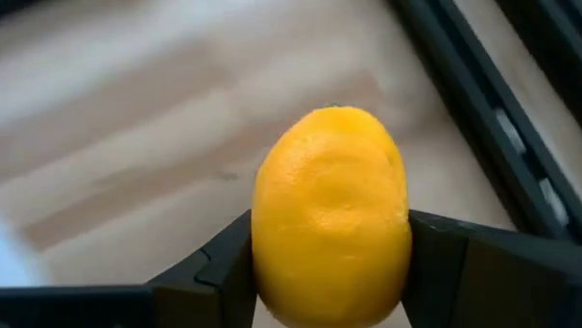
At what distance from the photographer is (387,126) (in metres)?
0.172

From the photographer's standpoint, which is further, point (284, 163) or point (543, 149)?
point (543, 149)

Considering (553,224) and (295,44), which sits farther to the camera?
(295,44)

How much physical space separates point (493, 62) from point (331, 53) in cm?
8.5

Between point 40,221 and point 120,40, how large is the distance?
11.9 cm

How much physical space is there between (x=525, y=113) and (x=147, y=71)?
21.5 centimetres

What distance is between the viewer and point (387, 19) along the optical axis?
0.184m

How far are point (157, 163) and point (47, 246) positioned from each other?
0.078 metres

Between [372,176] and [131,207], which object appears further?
[131,207]

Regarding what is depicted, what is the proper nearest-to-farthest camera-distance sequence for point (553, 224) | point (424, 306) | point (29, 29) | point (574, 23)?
1. point (424, 306)
2. point (553, 224)
3. point (574, 23)
4. point (29, 29)

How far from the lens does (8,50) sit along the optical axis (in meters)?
0.201

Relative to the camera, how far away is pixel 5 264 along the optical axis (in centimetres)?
17.2

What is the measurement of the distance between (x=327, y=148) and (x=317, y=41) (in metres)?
0.125

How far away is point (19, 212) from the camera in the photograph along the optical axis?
7.03 inches

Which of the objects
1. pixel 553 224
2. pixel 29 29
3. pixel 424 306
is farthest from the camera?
pixel 29 29

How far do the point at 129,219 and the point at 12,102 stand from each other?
112 mm

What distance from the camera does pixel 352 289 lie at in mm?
75

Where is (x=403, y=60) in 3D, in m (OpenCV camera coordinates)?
(0.065, -0.060, 0.178)

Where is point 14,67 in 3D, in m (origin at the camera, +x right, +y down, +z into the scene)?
(-0.178, -0.062, 0.198)

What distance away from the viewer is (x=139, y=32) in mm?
197

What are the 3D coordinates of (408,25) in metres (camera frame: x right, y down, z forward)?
(0.068, -0.080, 0.179)

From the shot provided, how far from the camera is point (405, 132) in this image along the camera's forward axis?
0.170 meters

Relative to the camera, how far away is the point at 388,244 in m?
0.077
